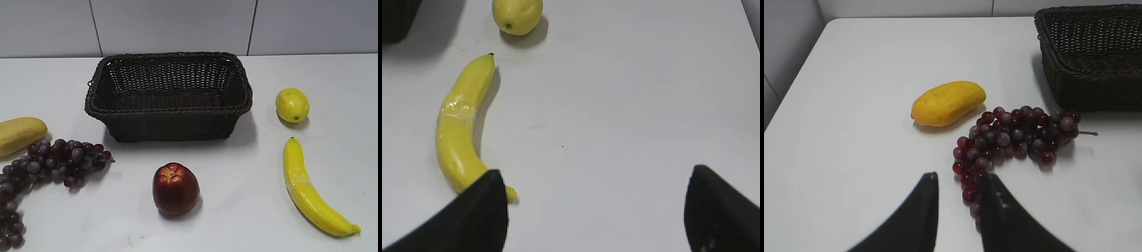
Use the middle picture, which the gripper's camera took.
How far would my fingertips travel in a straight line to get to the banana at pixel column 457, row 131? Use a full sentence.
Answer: The distance from the fingertips to the banana at pixel column 457, row 131 is 275 millimetres.
